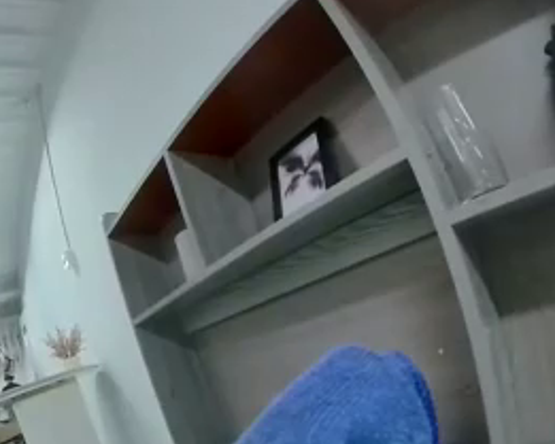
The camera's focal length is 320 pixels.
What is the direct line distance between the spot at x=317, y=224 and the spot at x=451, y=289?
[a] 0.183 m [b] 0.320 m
a
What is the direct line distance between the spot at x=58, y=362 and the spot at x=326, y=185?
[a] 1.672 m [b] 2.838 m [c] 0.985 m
a
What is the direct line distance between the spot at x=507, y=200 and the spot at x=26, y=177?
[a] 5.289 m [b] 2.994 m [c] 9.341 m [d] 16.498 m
b
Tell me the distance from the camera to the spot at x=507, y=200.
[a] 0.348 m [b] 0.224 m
b
